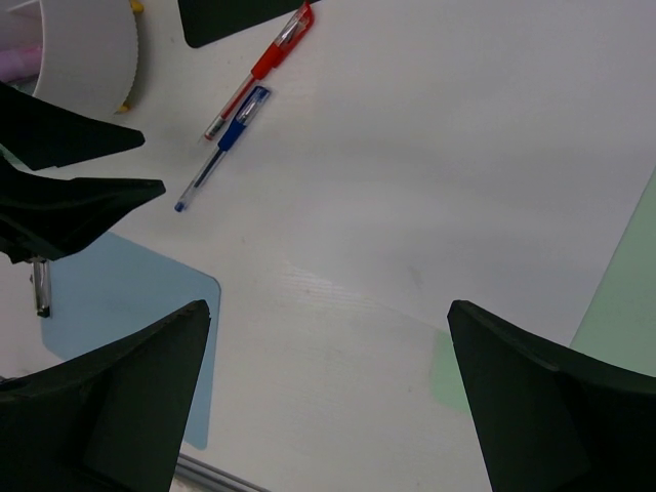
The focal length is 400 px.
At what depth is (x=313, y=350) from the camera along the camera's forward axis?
13.85 inches

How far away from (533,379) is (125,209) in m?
0.279

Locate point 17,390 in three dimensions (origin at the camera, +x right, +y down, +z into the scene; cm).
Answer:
(-5.8, 2.6, 7.3)

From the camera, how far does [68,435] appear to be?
71 mm

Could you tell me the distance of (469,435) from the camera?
0.300 metres

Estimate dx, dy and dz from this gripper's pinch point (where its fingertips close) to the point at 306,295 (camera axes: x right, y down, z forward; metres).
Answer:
(-0.020, 0.016, 0.194)

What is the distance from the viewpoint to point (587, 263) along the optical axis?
9.45 inches

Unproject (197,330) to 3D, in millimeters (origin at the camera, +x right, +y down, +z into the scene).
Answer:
(-47, 28, 138)

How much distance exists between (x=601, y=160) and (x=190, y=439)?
476 mm

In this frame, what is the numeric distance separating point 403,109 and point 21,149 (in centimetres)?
24.6

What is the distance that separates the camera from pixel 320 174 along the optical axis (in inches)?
12.30

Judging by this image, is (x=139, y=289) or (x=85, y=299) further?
(x=85, y=299)

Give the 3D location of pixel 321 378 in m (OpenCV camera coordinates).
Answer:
(-0.010, 0.114, 0.354)

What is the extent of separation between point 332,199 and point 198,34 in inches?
7.20

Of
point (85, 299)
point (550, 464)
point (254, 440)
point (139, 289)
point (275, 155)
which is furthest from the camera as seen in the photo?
point (85, 299)

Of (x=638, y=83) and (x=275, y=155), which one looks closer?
(x=638, y=83)

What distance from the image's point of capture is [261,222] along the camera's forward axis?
0.348 meters

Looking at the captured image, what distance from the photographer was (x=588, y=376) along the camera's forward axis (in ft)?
0.248

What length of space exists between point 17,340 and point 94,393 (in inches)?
27.04

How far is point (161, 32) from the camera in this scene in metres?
0.354

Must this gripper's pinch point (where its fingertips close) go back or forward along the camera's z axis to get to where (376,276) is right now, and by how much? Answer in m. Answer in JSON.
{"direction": "forward", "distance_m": 0.159}

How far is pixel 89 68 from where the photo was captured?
318 mm

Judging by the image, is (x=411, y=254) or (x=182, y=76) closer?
(x=411, y=254)

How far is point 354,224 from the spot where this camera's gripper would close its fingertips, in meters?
0.166

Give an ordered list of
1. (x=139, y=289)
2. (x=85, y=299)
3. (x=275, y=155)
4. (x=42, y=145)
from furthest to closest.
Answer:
1. (x=85, y=299)
2. (x=139, y=289)
3. (x=275, y=155)
4. (x=42, y=145)

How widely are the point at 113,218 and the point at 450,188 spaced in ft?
0.766

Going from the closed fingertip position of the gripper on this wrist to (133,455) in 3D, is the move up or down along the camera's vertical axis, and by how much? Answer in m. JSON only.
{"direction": "down", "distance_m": 0.026}
